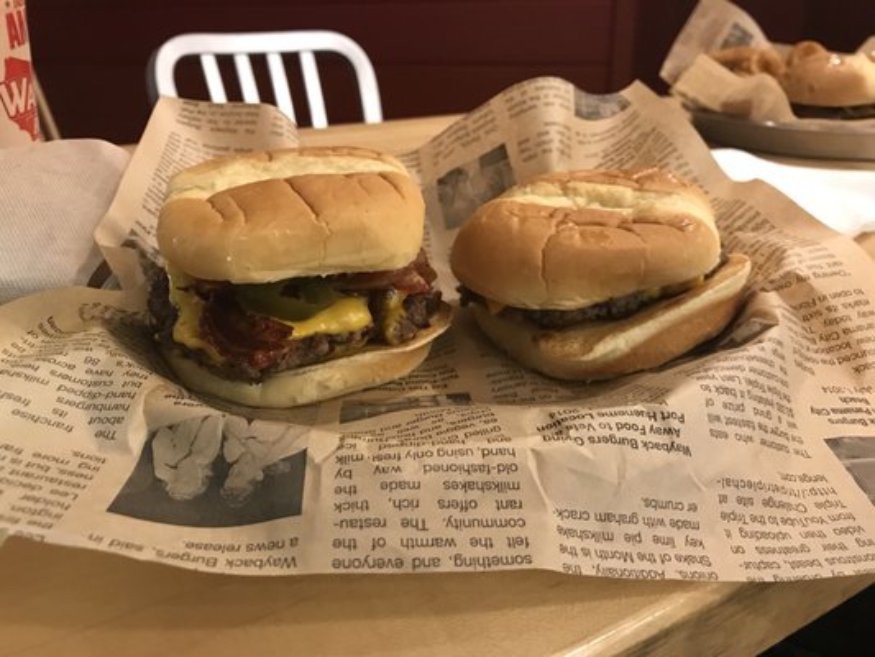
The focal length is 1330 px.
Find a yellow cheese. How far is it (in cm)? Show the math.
Location: (301, 329)
Edges: (178, 314), (371, 321)
Apparent span = √((371 − 178)² + (321 − 314)²) = 193 px
Real span ≈ 7.1 cm
Distance from the camera = focal length × real span ÷ apparent span = 1330 × 7.1 ÷ 193 = 48.9 cm
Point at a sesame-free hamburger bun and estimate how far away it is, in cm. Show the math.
Location: (598, 271)
Edges: (453, 271), (749, 271)
Apparent span = 749 − 453 = 296 px
Real span ≈ 10.9 cm
Distance from the camera = focal length × real span ÷ apparent span = 1330 × 10.9 ÷ 296 = 49.0 cm
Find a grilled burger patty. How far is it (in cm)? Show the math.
Location: (278, 340)
Edges: (156, 334), (439, 304)
Apparent span = √((439 − 156)² + (334 − 304)²) = 285 px
Real span ≈ 10.3 cm
Distance from the camera = focal length × real span ÷ apparent span = 1330 × 10.3 ÷ 285 = 48.1 cm
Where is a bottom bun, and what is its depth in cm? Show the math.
Location: (314, 373)
Edges: (186, 386), (448, 324)
Apparent span = √((448 − 186)² + (386 − 324)²) = 269 px
Real span ≈ 9.7 cm
Distance from the camera = focal length × real span ÷ apparent span = 1330 × 9.7 ÷ 269 = 48.0 cm
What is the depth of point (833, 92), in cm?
69.9
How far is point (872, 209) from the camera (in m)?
0.584
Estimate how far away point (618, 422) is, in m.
0.410
